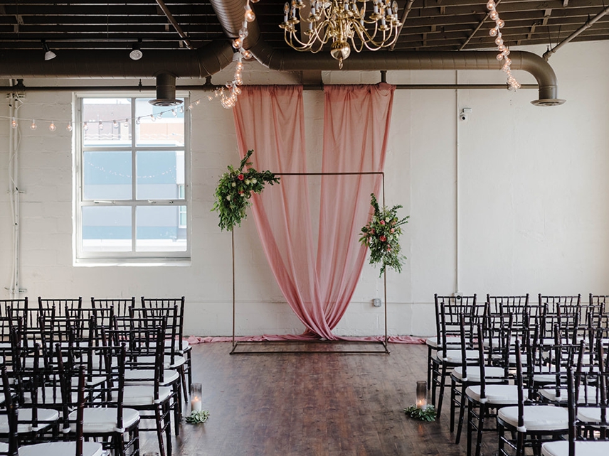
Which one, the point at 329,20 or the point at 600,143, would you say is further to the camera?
the point at 600,143

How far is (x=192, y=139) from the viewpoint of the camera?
10.3 m

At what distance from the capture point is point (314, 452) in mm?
4944

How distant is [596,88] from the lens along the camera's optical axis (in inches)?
396

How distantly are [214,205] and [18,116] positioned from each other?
3.42m

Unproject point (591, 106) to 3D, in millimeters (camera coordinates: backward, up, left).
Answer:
(-10079, 1806, -4278)

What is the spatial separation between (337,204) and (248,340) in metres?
2.38

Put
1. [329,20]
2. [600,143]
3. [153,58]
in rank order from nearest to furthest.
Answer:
[329,20], [153,58], [600,143]

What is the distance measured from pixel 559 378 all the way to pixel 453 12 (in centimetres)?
572

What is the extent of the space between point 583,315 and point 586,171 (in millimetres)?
2148

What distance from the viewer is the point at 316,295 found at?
9.90 metres

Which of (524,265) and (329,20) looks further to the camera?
(524,265)

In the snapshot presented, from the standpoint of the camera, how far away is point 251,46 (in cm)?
801

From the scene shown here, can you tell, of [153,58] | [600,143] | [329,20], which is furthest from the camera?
[600,143]

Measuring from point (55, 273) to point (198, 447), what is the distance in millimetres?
6256

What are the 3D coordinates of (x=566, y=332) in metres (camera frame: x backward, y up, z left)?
(-5.09, -0.79, -1.98)

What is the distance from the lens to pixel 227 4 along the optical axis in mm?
6233

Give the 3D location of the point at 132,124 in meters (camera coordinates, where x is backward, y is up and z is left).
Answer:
(-10.71, 1.62, 2.69)

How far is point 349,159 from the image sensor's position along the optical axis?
10.0 m

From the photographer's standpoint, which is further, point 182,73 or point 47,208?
point 47,208

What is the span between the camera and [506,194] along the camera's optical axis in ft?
33.5

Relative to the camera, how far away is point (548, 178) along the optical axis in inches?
401

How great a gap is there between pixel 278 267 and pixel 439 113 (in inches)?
132
